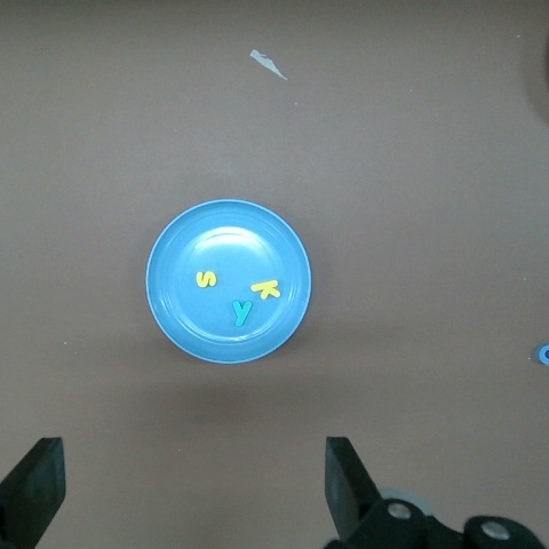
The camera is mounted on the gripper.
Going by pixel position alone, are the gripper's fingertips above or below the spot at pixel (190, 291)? Below
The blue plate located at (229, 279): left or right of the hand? Right
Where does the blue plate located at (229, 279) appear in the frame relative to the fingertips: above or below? Above
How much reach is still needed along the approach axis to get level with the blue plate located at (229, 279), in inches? 15.3in
